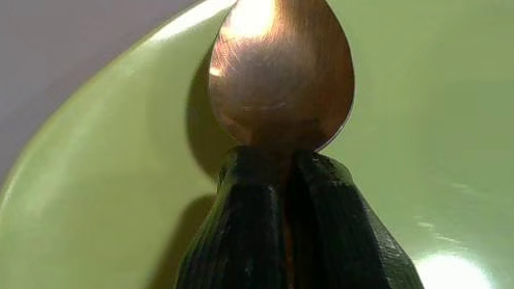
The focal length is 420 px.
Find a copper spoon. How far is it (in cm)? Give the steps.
Location: (281, 62)
Opposite edges: (231, 135), (332, 12)
Size in pixels = √((332 − 231)² + (135 − 12)²) = 159 px
Physical size ≈ 4.6 cm
Distance from the camera = focal length × physical size / size in pixels = 420 × 4.6 / 159 = 12.2 cm
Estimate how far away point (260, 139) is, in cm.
11.2
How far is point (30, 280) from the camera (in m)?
0.104
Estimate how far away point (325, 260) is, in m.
0.065
